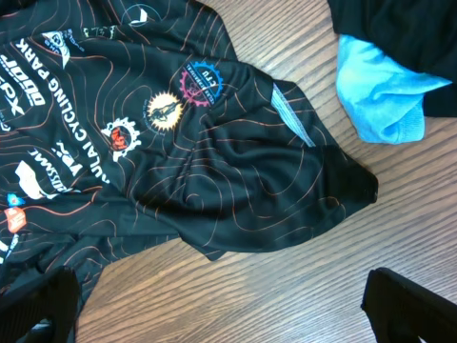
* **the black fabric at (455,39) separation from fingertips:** 22cm.
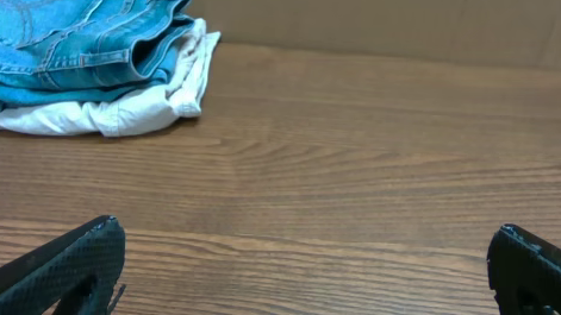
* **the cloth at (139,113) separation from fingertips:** 33cm.
